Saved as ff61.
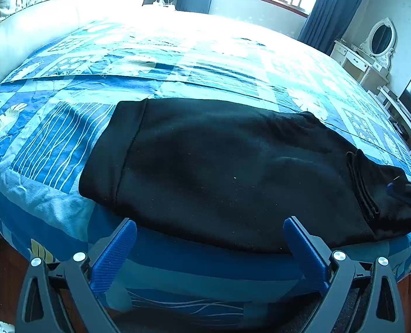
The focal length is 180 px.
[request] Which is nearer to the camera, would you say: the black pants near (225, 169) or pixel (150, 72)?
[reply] black pants near (225, 169)
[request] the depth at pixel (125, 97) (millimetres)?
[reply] 268
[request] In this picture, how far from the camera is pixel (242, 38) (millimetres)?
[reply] 655
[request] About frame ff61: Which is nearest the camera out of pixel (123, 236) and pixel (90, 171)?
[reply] pixel (123, 236)
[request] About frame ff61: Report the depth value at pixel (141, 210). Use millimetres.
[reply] 136
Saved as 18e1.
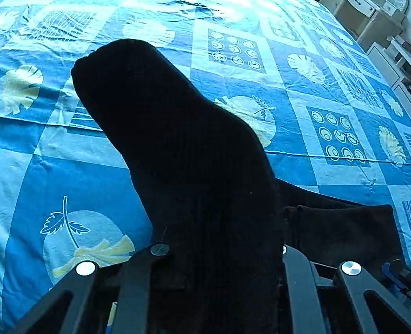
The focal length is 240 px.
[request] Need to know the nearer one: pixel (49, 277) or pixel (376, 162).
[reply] pixel (49, 277)
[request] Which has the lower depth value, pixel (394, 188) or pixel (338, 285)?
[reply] pixel (338, 285)
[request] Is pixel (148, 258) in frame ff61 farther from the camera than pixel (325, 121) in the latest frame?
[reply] No.
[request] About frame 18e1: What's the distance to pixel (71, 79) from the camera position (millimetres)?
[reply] 368
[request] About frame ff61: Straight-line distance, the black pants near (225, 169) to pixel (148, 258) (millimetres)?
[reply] 113
